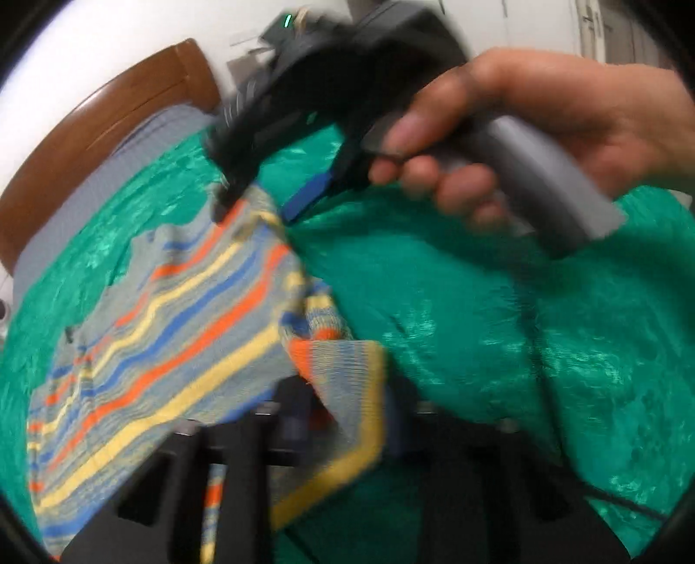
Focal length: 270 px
Q1. What is the distance between the camera and the surface at <349, 58>?
A1. Approximately 3.3 inches

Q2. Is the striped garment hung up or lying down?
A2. Mostly lying down

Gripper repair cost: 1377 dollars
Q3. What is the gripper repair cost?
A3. 1377 dollars

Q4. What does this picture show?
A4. A hand holds a black and grey gripper device over a striped piece of clothing on a shiny green cover, with another gripper's dark jaws in the foreground.

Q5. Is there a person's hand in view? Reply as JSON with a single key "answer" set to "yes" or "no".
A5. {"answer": "yes"}

